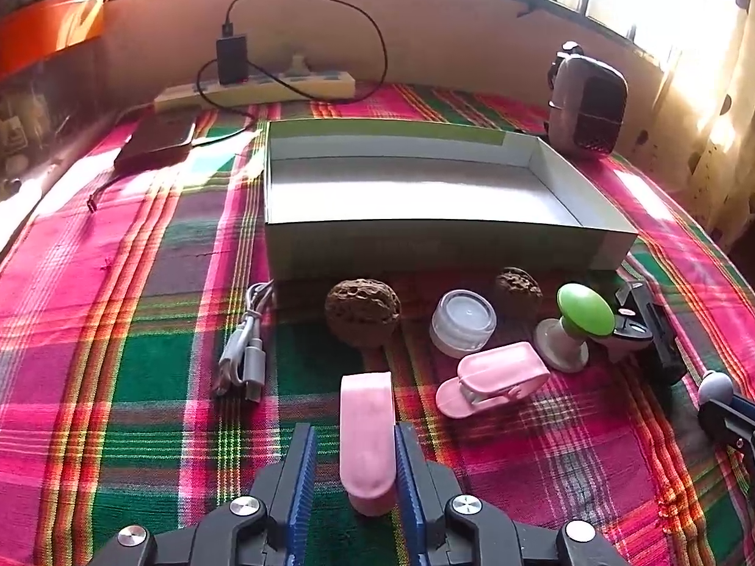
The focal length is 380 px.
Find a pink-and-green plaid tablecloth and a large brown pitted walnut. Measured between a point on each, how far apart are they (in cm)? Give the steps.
Pink-and-green plaid tablecloth: at (109, 387), depth ≈ 14.2 cm
Large brown pitted walnut: at (362, 311), depth ≈ 14.7 cm
Difference across the image ≈ 11.7 cm
Depth difference = 14.7 - 14.2 = 0.5 cm
Straight-line distance = sqrt(difference across the image^2 + depth difference^2) = sqrt(11.7^2 + 0.5^2) = 11.7 cm
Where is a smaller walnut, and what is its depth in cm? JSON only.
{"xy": [518, 288], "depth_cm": 16.5}
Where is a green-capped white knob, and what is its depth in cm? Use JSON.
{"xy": [576, 326], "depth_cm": 14.4}
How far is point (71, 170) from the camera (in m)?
0.28
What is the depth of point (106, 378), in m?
0.14
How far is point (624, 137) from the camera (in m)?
0.57
